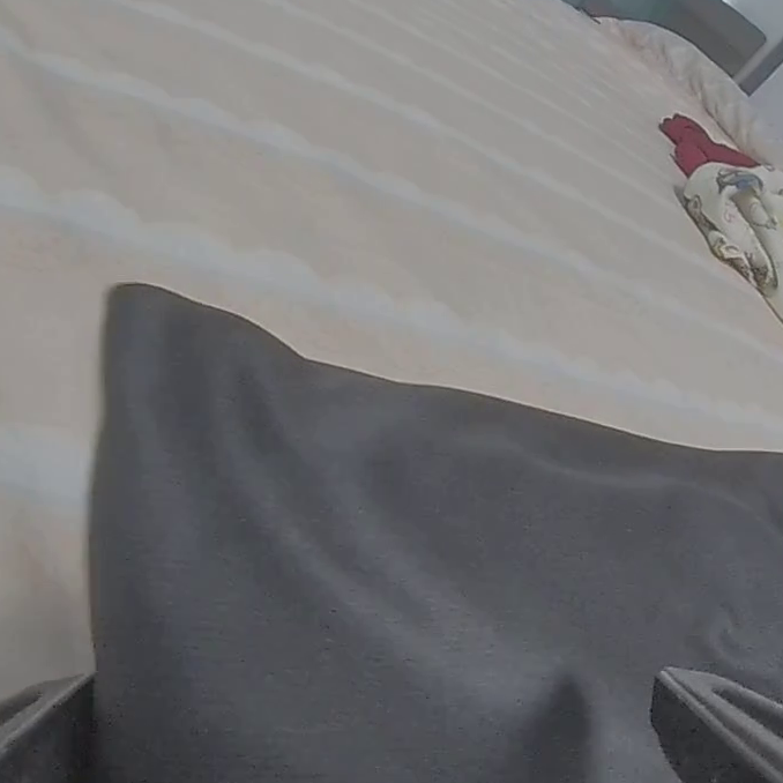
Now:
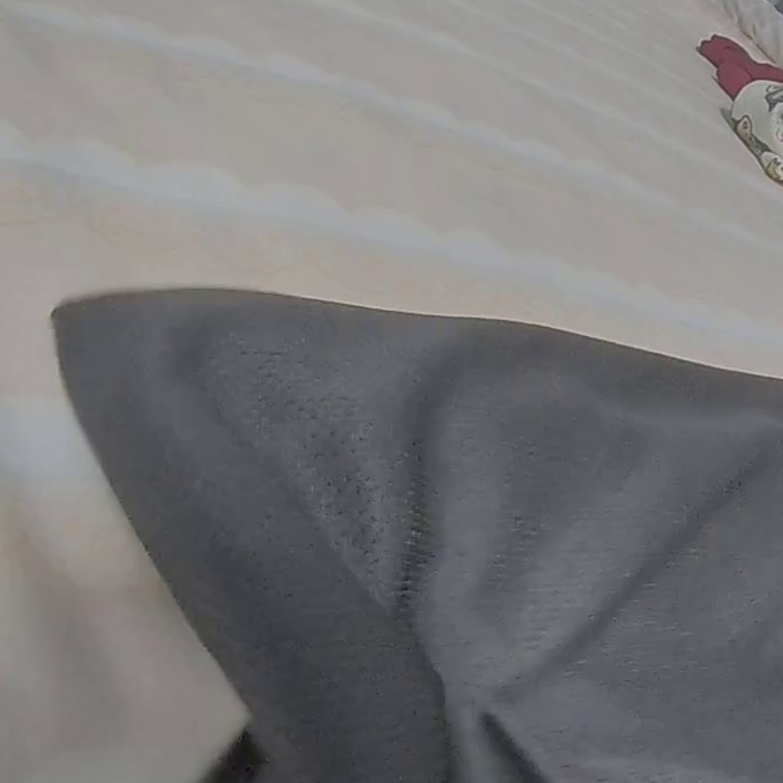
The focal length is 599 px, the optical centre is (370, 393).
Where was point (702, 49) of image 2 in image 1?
[664, 126]
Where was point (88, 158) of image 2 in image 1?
[95, 213]
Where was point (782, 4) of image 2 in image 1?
[746, 84]
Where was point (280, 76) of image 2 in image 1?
[268, 145]
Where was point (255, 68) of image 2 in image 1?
[247, 136]
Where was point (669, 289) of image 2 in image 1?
[606, 361]
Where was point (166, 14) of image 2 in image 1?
[169, 75]
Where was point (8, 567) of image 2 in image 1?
[19, 575]
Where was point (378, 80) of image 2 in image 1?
[356, 153]
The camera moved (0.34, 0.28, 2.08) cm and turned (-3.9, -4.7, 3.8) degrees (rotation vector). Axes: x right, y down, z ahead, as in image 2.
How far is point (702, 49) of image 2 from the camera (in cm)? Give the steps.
Match in image 1: (664, 126)
Lens distortion: too large to triangulate
Depth ≈ 63.1 cm
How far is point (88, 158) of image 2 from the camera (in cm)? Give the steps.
Match in image 1: (95, 213)
Lens distortion: too large to triangulate
Depth ≈ 13.8 cm
